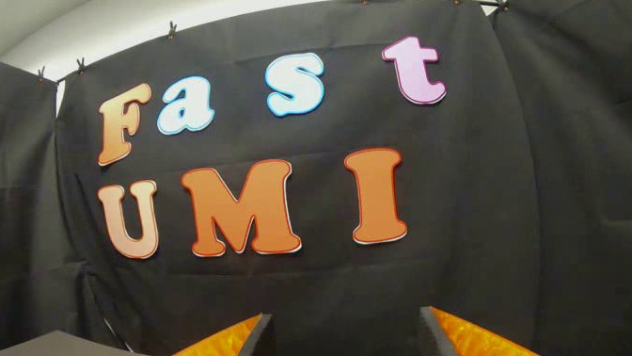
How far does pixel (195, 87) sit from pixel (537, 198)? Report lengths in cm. ~131.9 centimeters
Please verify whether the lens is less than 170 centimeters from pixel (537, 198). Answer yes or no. yes
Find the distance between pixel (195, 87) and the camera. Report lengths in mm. Looks like 1096 millimeters.
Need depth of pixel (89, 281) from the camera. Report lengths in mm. Approximately 1094 millimeters.
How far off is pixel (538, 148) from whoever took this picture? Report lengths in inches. The camera is 32.6 inches from pixel (538, 148).
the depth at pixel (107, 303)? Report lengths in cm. Estimated at 109.7 centimeters.
